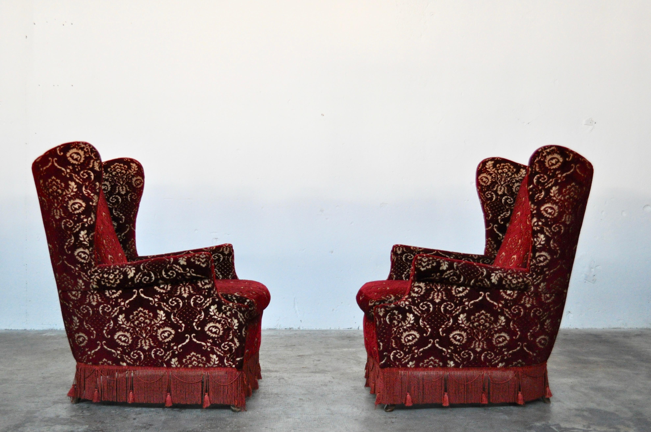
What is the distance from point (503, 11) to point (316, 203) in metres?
1.86

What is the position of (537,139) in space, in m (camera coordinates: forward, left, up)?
(3.94, -1.48, 0.53)

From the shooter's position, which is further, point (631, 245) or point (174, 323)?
point (631, 245)

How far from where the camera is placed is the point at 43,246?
379cm

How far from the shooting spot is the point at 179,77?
12.5 ft

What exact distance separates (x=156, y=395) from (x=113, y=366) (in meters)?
0.20

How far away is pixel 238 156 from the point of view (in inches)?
151

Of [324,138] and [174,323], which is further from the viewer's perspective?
[324,138]

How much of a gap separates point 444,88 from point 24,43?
2839 millimetres

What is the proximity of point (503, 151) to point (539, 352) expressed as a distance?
203 cm

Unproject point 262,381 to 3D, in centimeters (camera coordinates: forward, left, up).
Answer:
(256, 29, -75)

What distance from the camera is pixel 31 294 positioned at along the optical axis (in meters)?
3.78

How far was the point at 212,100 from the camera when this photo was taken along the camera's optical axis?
3812mm

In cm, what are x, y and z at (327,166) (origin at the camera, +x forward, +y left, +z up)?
(386, -1, 34)

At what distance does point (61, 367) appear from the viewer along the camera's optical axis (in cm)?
277

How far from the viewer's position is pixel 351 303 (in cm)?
388

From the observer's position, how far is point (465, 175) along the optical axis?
392 cm

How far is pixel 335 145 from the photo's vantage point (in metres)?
3.85

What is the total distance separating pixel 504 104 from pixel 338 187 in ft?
4.23

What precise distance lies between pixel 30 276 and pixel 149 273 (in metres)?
2.17

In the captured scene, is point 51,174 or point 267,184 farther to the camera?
point 267,184
